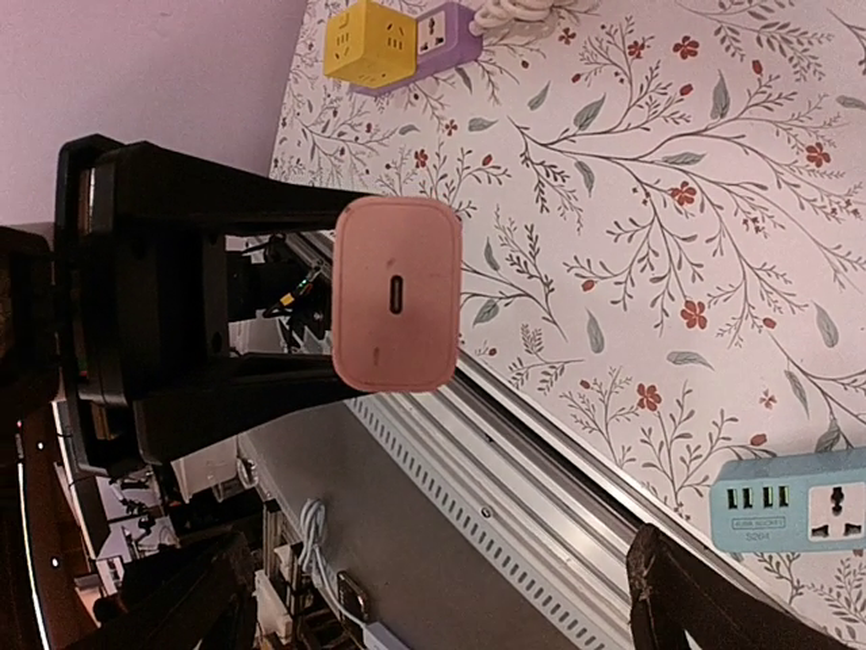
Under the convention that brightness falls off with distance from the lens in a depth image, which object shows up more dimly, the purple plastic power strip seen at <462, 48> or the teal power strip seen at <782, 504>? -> The purple plastic power strip
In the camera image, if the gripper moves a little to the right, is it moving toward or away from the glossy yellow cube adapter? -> Away from
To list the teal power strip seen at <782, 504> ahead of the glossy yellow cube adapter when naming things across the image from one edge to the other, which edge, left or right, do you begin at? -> Right
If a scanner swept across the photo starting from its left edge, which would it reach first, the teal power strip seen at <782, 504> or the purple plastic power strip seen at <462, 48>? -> The purple plastic power strip
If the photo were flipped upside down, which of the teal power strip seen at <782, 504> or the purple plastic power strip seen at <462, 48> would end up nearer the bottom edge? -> The purple plastic power strip
